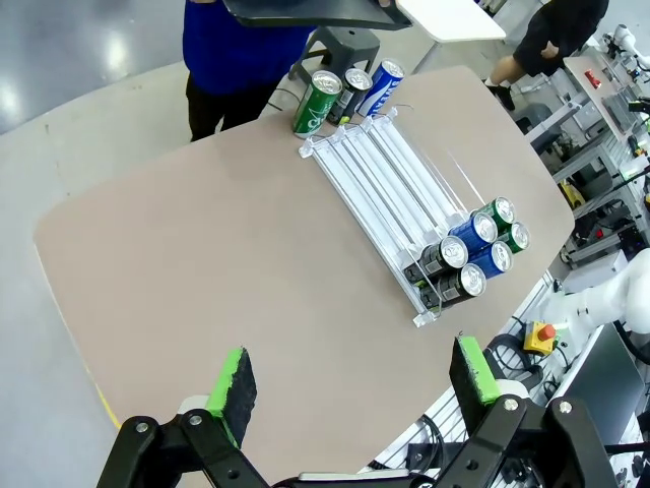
nearer item, point (603,75) vs point (580,122) ... point (603,75)
measured depth of point (138,309) ... 0.47 m
point (127,104) z distance from camera ... 1.50 m
point (338,193) depth (from camera) ... 0.65 m
point (479,67) camera depth ... 2.80 m
